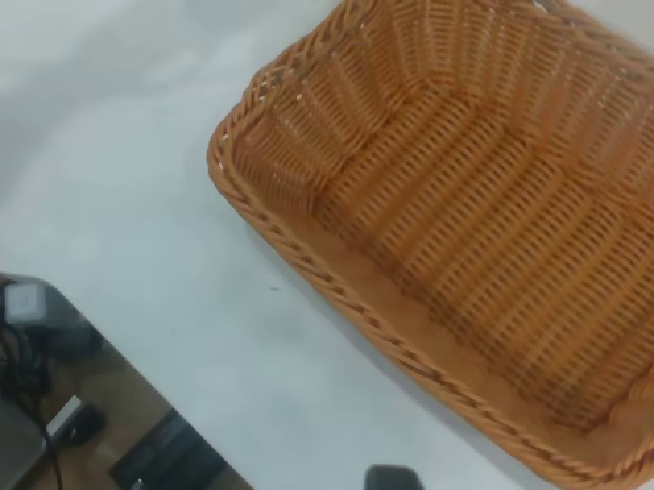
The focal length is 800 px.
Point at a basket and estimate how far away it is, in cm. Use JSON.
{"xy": [460, 165], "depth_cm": 49.8}
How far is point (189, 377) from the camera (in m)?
0.518
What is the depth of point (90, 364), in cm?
148.1
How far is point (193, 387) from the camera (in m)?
0.515
